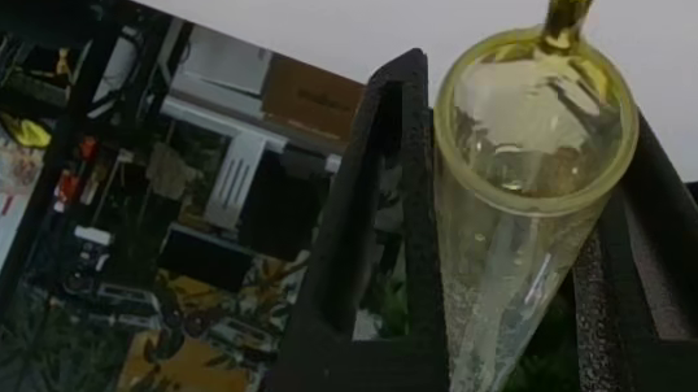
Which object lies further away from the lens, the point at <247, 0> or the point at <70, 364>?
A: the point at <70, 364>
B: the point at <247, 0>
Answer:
A: the point at <70, 364>
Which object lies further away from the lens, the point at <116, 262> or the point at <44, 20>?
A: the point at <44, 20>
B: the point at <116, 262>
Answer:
B: the point at <116, 262>
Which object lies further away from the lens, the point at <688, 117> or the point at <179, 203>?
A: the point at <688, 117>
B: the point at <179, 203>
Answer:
B: the point at <179, 203>
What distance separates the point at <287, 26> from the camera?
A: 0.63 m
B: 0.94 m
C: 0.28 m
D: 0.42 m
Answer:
D: 0.42 m
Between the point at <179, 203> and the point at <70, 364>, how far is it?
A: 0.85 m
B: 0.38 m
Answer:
A: 0.85 m
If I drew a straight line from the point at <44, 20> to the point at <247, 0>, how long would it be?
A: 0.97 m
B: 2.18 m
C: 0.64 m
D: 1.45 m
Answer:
D: 1.45 m
